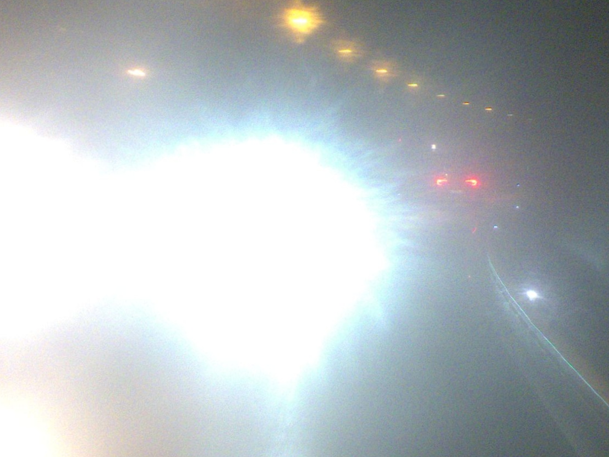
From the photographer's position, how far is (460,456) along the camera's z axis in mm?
10212

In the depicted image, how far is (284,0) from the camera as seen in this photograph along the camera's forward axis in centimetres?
3701

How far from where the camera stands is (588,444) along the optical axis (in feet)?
36.0

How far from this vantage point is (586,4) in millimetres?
28112

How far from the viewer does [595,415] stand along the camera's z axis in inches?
475

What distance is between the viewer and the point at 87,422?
18.0 meters

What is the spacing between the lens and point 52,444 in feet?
52.9
